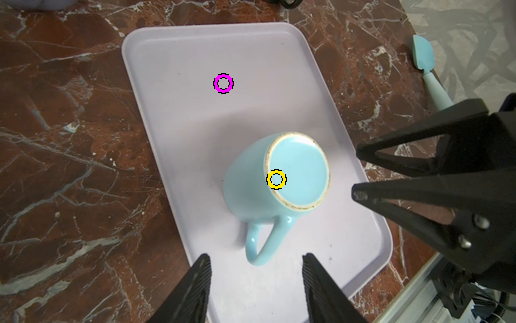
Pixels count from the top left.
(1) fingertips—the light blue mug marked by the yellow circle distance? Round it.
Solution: about 0.05 meters
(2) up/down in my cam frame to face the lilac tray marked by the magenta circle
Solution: up
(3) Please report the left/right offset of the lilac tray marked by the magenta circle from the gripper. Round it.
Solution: left by 0.04 meters
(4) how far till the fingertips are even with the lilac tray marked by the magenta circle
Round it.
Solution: about 0.21 meters
